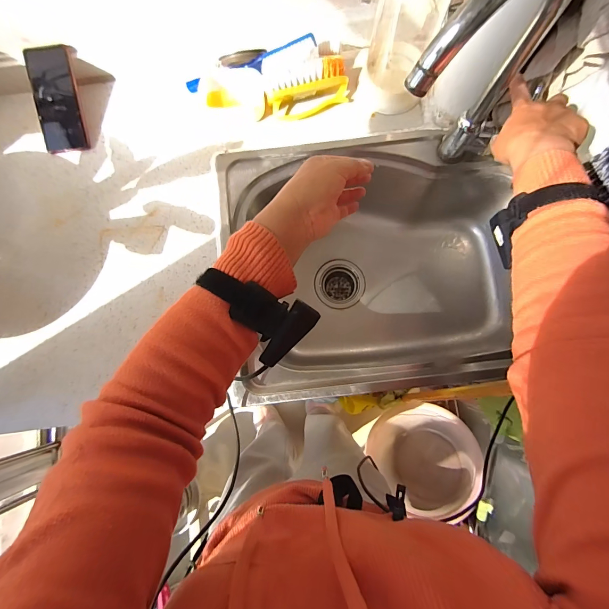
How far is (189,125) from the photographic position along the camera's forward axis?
569 millimetres

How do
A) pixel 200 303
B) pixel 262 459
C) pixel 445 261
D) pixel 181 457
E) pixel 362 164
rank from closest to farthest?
pixel 181 457
pixel 200 303
pixel 362 164
pixel 445 261
pixel 262 459

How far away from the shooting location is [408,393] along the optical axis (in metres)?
1.159

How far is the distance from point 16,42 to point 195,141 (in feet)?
1.003

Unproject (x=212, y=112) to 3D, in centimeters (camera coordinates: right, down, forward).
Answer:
(-16.0, -33.6, 56.7)

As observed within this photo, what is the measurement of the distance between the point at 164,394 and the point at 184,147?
19.10 inches

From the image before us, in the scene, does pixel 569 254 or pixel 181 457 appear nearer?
pixel 181 457

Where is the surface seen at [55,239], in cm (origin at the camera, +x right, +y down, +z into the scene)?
(-42.7, -11.1, 55.6)

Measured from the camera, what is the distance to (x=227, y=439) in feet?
4.332

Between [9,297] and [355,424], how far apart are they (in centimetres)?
106.7

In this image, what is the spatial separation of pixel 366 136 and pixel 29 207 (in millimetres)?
612

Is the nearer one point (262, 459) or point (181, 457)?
point (181, 457)

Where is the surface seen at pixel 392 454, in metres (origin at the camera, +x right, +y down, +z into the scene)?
(0.344, 0.586, 1.265)

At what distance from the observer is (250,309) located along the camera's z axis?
0.300 meters

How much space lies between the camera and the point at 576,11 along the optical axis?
15.70 inches

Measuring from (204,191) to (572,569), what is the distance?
1.934ft

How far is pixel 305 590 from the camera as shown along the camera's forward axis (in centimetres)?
25.1

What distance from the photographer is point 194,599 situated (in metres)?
0.225

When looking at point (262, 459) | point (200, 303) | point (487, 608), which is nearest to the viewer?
point (487, 608)

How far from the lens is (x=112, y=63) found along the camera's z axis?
575 mm

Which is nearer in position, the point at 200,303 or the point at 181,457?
the point at 181,457

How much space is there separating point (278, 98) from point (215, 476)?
130.5 cm

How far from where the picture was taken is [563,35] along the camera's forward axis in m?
0.419
